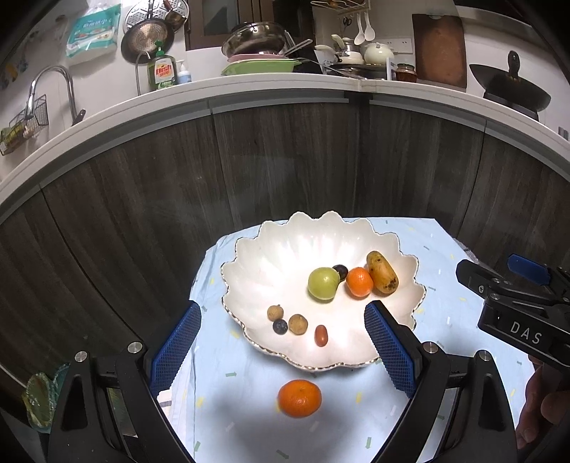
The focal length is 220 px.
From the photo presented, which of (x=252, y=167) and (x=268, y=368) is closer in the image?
(x=268, y=368)

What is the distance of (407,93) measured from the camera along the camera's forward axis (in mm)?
383

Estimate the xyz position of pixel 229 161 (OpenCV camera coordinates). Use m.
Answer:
(-0.115, -0.174, 0.442)

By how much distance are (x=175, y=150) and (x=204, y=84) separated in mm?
141

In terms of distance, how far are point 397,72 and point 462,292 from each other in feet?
3.12

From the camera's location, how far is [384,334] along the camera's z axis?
0.08 meters

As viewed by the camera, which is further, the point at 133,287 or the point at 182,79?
the point at 182,79

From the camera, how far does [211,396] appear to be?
21.1 centimetres

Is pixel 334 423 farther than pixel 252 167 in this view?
No

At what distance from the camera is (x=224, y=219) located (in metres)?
0.51

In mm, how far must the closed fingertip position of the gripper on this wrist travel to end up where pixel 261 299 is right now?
200

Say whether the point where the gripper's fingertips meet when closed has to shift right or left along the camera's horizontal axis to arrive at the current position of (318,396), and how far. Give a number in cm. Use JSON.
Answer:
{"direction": "right", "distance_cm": 3.8}

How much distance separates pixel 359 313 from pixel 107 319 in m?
0.61

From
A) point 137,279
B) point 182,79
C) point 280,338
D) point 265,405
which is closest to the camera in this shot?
point 265,405

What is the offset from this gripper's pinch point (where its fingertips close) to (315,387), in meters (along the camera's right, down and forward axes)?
(0.035, 0.122, 0.066)

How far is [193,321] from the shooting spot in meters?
0.10

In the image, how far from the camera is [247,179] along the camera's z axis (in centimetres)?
49.0

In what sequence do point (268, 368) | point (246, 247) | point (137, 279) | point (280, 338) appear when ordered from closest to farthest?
1. point (268, 368)
2. point (280, 338)
3. point (246, 247)
4. point (137, 279)

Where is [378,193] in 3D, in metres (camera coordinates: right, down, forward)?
(0.307, -0.155, 0.644)

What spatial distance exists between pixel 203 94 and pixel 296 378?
481 mm

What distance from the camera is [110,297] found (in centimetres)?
41.5

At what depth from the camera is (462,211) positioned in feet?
1.34

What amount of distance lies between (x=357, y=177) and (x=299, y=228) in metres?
0.42

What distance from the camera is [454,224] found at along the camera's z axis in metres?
0.44

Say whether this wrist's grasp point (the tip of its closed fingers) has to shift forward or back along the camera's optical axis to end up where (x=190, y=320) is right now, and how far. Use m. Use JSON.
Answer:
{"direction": "back", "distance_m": 0.037}

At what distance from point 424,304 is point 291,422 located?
266mm

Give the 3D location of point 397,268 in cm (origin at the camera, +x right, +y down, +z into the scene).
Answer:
(18.1, 4.2, 31.0)
